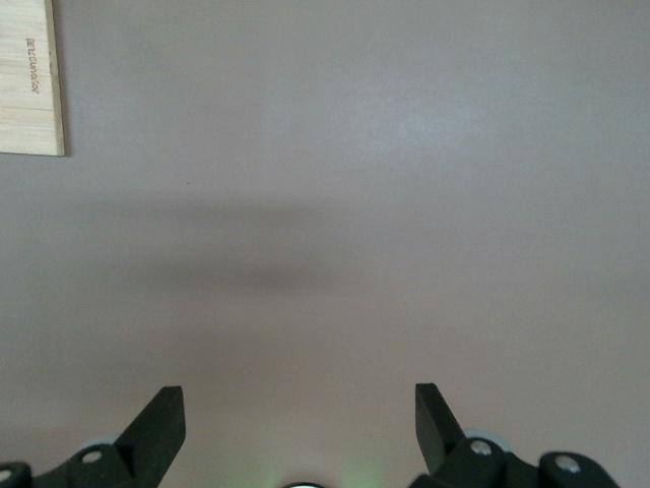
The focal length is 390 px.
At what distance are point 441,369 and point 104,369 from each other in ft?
1.845

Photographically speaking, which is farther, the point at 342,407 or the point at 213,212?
the point at 342,407

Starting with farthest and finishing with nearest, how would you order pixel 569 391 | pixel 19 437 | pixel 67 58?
1. pixel 19 437
2. pixel 569 391
3. pixel 67 58

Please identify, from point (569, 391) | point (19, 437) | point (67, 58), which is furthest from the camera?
point (19, 437)

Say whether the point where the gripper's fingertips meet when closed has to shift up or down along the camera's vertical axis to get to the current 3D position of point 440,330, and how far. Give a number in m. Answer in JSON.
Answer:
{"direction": "down", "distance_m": 0.076}

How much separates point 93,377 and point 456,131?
27.73 inches

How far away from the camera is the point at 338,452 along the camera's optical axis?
2.224 feet

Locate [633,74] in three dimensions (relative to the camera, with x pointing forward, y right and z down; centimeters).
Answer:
(53.2, 41.7, -23.3)

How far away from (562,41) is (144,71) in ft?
1.896

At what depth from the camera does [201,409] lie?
26.29 inches

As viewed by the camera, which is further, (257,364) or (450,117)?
(257,364)

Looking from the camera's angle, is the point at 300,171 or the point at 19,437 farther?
the point at 19,437

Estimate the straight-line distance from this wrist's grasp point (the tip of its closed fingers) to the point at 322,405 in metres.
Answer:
0.537

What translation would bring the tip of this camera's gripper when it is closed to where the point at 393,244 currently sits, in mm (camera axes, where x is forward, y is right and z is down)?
(432, 111, -61)

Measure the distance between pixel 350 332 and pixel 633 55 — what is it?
55.5 centimetres

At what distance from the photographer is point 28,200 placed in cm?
59.8

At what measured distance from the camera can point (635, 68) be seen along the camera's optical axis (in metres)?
0.531

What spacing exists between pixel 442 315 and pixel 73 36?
2.212 feet

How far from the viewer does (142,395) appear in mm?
665

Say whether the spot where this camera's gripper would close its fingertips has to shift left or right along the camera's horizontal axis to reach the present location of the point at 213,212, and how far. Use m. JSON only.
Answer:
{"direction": "left", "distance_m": 0.161}

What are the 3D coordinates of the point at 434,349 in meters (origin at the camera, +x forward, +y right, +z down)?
(0.630, 0.171, 0.166)

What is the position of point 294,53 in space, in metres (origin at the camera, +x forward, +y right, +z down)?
(0.541, -0.046, -0.266)

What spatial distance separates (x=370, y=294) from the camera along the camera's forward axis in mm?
614

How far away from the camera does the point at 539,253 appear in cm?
59.1

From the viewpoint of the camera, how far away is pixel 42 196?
0.596m

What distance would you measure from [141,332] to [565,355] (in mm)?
687

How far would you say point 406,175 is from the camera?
0.572 meters
